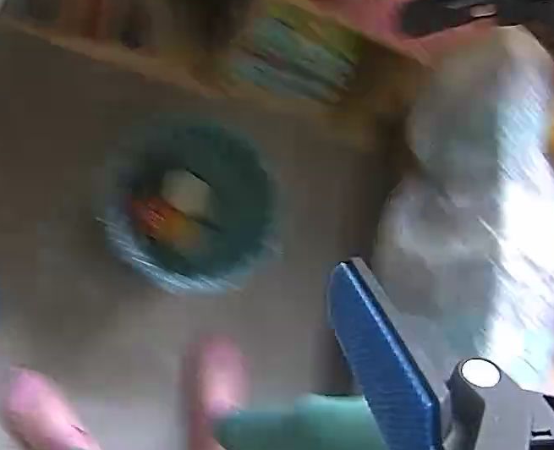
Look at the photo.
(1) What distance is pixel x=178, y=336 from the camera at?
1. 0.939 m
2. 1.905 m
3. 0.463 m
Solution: 1
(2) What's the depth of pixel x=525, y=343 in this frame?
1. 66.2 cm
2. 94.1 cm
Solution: 1
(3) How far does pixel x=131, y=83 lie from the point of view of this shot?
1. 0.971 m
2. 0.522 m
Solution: 1
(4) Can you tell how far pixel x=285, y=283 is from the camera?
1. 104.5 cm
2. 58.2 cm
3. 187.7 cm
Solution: 1
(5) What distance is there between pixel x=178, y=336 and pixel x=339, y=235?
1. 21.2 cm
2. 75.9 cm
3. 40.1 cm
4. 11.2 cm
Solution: 3
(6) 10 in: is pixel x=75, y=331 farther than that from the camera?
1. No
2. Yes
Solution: 2
